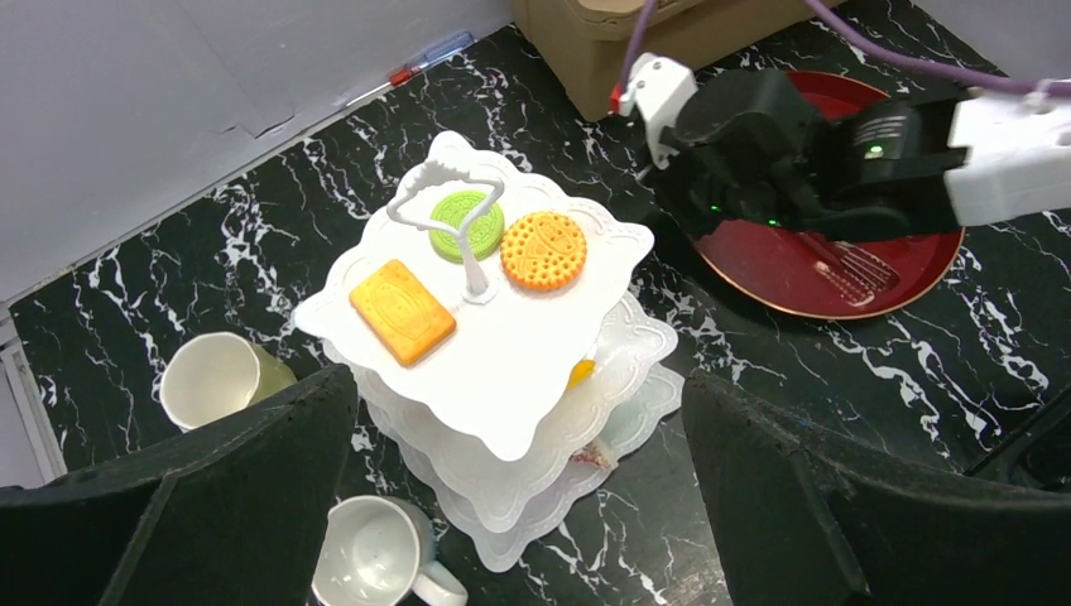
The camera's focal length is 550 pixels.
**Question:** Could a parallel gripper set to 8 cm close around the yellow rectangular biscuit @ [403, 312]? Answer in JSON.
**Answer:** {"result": true}

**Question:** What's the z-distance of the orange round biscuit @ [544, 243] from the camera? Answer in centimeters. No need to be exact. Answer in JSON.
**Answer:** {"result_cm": 30}

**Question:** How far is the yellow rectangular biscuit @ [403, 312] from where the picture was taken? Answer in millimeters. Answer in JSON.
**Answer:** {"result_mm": 293}

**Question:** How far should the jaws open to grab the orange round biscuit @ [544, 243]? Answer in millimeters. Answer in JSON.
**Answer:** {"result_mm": 47}

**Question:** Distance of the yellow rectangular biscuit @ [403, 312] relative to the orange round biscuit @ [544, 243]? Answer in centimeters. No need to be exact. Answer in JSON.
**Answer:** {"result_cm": 9}

